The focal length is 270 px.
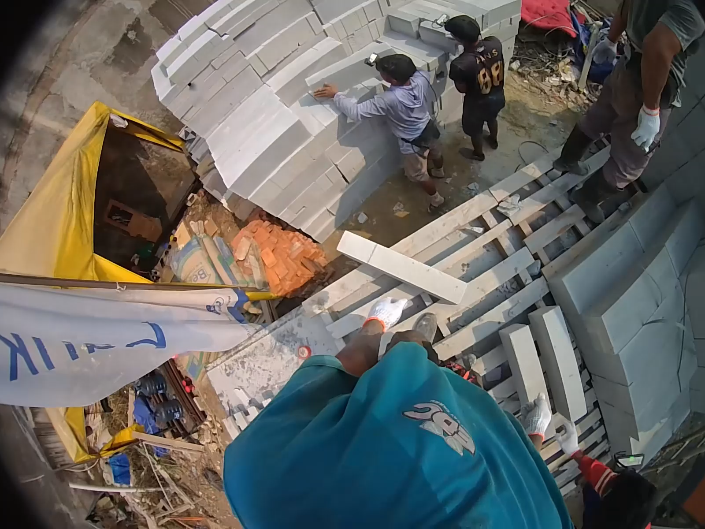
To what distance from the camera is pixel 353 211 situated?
9.360 ft

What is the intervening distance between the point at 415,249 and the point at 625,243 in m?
1.236

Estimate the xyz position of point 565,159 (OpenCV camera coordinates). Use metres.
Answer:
(1.227, -0.637, 1.137)

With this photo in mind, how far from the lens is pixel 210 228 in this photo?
11.766 feet

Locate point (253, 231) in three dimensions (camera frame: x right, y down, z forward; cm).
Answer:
(-86.5, -28.9, 224.1)

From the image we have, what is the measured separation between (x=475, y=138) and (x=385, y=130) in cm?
92.4

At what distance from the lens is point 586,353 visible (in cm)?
96.6

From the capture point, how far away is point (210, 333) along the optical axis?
1.425 m

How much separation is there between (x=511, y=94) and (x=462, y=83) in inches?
71.86

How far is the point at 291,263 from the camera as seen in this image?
2.225 meters

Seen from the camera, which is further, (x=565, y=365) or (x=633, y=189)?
(x=633, y=189)

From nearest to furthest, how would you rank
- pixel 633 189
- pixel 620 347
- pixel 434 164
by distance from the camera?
1. pixel 620 347
2. pixel 633 189
3. pixel 434 164

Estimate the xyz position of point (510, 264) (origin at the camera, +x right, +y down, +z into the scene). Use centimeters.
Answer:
(82.4, -0.1, 124.9)

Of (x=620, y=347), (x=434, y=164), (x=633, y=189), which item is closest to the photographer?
(x=620, y=347)

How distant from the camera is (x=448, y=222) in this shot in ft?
4.417

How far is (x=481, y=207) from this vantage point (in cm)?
131.6

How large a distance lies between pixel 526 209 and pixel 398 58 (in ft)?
3.723

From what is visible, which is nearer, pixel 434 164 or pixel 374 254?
pixel 374 254

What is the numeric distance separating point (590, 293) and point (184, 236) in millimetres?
4013

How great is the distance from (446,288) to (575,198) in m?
1.073

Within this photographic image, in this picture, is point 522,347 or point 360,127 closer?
point 522,347

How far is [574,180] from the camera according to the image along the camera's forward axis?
3.988 feet

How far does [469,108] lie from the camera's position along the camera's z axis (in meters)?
1.798
